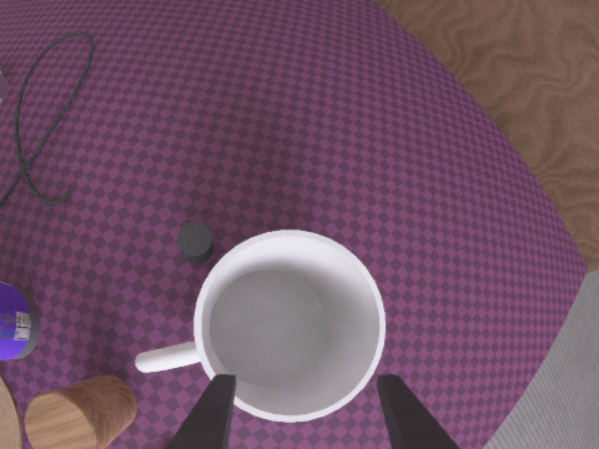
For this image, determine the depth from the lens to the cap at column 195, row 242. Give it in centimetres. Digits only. 19.8
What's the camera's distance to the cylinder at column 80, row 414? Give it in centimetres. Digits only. 10.7
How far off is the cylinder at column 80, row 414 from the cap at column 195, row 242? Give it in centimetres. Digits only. 12.0
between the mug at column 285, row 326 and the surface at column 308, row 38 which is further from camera surface at column 308, row 38
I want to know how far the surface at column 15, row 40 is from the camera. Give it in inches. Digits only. 9.5
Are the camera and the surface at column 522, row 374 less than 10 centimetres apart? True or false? false
